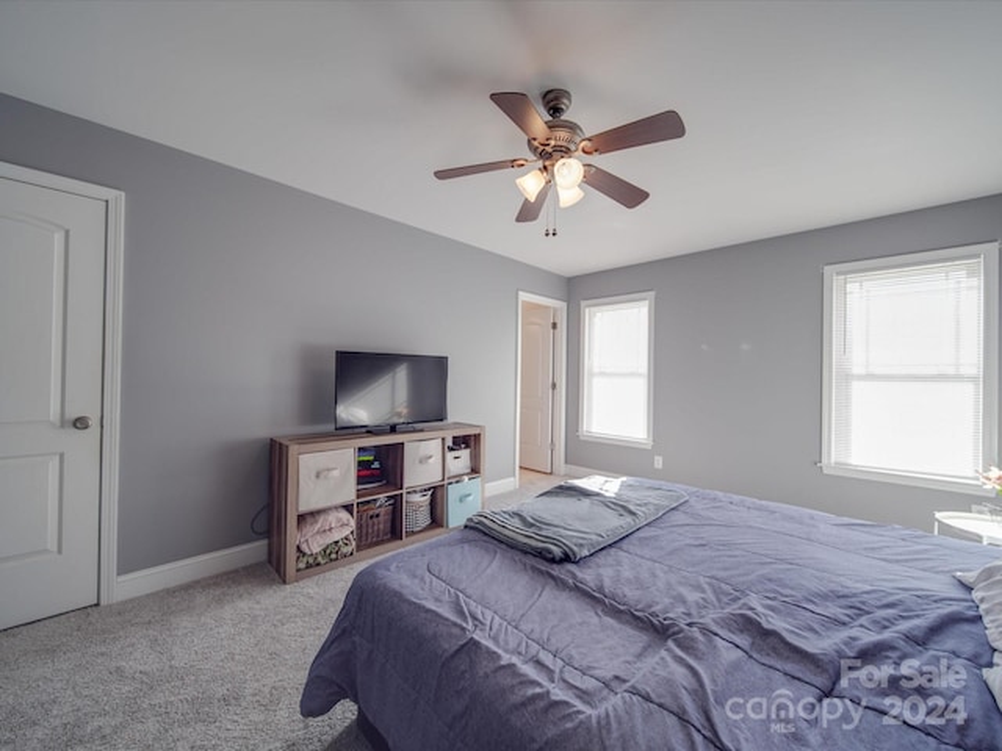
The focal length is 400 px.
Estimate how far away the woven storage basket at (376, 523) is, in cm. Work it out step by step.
Edges: (376, 498), (376, 545)
Physical size: about 34.2 cm
Apparent size = 545 - 498 = 47 px
Depth = focal length * physical size / apparent size = 400 * 34.2 / 47 = 291.1 cm
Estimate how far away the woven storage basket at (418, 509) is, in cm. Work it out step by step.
Edges: (419, 489), (418, 532)
Physical size: about 33.0 cm
Apparent size = sqrt((419 - 418)^2 + (532 - 489)^2) = 43 px
Depth = focal length * physical size / apparent size = 400 * 33.0 / 43 = 307.0 cm
